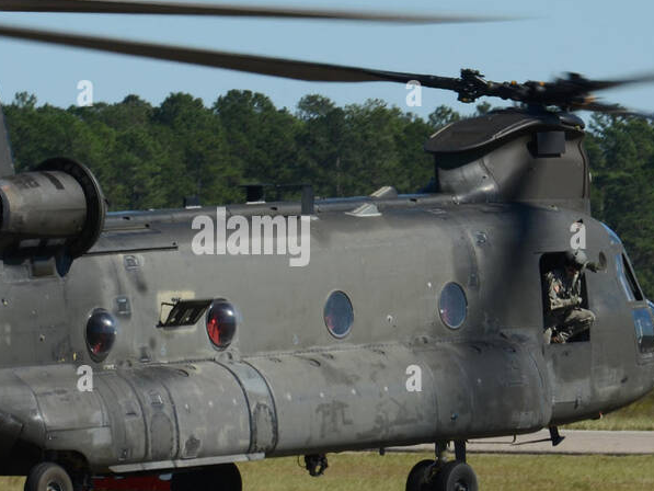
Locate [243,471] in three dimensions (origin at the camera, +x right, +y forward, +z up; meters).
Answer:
(-1.83, 52.76, -4.98)

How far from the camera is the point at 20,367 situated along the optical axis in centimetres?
3332

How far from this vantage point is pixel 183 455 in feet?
114

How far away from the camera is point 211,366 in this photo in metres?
35.7

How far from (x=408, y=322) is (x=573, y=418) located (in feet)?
13.7

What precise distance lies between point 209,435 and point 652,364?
10.6 metres

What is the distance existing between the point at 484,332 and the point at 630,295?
367 cm

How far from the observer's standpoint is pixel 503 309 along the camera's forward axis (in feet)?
132

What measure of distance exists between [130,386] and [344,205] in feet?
20.5

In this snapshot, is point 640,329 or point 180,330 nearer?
point 180,330

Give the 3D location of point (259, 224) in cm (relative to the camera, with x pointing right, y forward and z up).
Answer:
(-105, 3722, 33)

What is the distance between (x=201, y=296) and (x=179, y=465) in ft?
9.02

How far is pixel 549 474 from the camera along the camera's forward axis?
52506 mm

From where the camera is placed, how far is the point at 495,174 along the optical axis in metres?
41.2

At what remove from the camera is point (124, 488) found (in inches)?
1456

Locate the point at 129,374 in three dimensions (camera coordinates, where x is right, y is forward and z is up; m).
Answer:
(-2.85, 34.65, -1.86)

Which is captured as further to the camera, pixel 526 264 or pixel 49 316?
pixel 526 264

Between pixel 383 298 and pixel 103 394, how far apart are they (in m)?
6.24

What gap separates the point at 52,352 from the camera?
1332 inches

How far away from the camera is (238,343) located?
3645 cm

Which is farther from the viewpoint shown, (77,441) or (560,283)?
(560,283)
